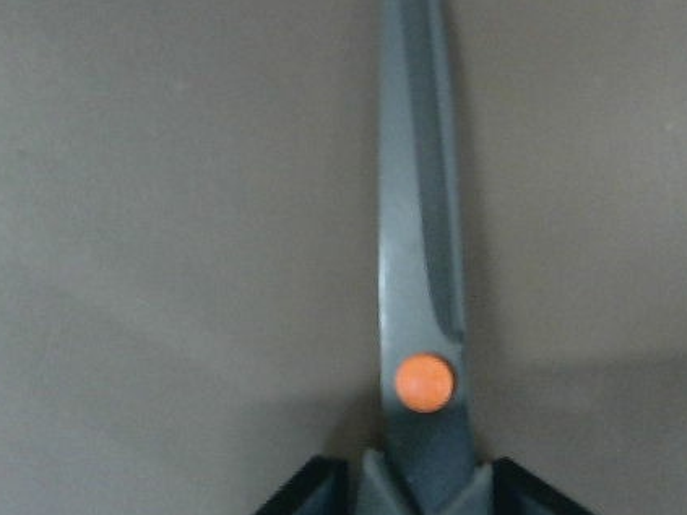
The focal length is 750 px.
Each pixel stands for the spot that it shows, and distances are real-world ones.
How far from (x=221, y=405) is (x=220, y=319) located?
1.7cm

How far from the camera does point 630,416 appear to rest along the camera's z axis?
142mm

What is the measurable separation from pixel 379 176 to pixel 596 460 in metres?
0.069

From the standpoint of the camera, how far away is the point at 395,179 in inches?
5.19

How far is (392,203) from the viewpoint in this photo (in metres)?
0.132

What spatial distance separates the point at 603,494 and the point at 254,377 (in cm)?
7.2

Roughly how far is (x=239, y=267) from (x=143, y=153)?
0.027 meters

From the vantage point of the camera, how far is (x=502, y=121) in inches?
5.28

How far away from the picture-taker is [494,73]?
0.436 ft

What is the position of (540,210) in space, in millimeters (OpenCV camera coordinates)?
(36, -9, 136)

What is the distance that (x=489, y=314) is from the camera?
0.140 meters

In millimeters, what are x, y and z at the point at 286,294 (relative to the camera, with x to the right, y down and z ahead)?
(-11, 7, 142)

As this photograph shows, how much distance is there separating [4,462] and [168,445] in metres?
0.034

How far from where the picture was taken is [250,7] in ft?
0.437

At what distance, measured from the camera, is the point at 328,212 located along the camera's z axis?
0.139 meters

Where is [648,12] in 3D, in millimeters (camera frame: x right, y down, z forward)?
(53, -42, 130)

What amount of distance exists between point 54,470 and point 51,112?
0.070 m

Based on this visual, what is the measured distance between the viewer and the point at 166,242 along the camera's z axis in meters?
0.141
